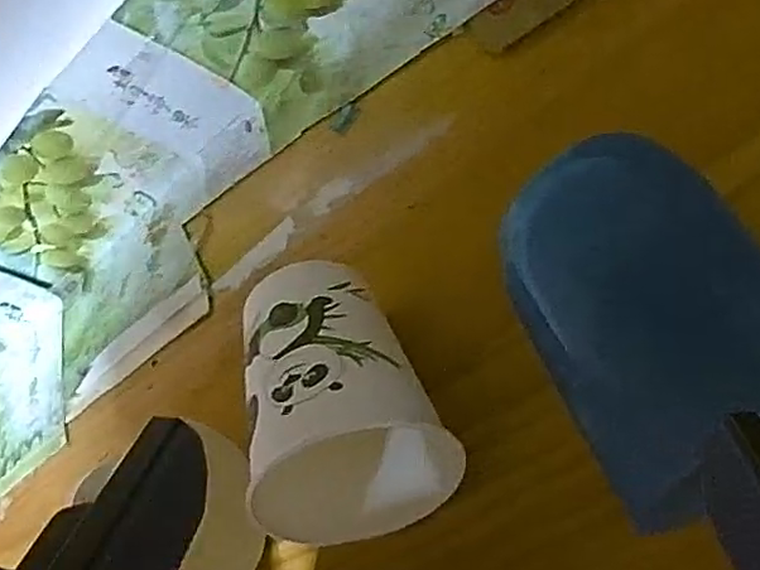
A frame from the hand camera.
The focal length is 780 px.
### Is a rightward move in the image the correct choice for getting from the white panda-print cup near [337, 399] to the blue cup near [668, 324]?
yes

### In this photo, which way should my eyes move to go from the white panda-print cup near [337, 399] to the blue cup near [668, 324], left or right?
right

